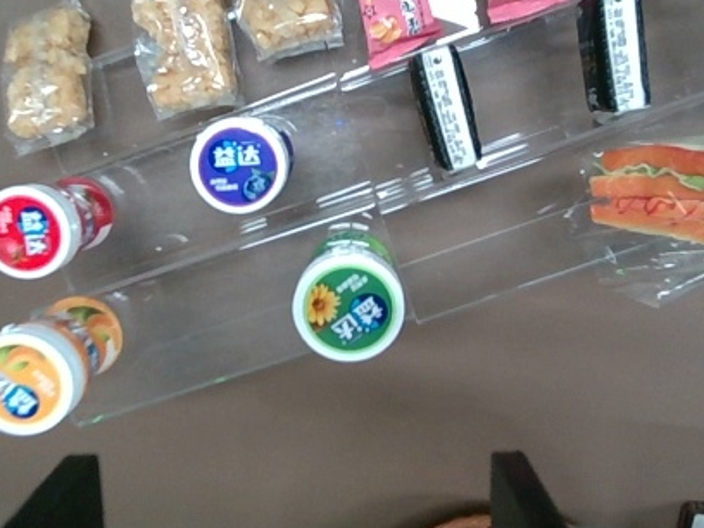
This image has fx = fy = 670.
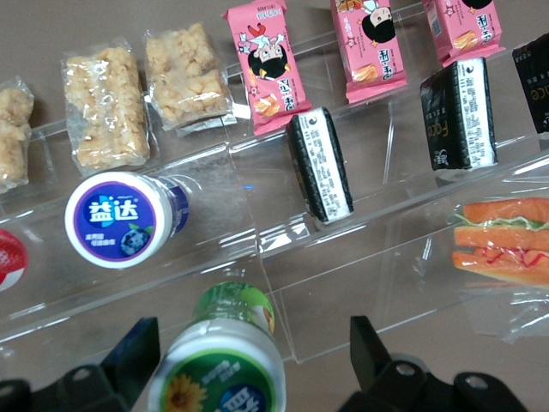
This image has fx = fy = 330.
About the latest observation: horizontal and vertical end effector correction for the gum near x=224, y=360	left: 1.1 centimeters, down: 0.3 centimeters
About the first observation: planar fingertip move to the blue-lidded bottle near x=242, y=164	left: 4.9 centimeters, up: 6.1 centimeters
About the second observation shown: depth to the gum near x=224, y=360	12.7 centimeters
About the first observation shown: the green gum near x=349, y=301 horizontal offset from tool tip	right: 1.1 centimeters
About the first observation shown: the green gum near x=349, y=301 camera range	32.5 centimeters
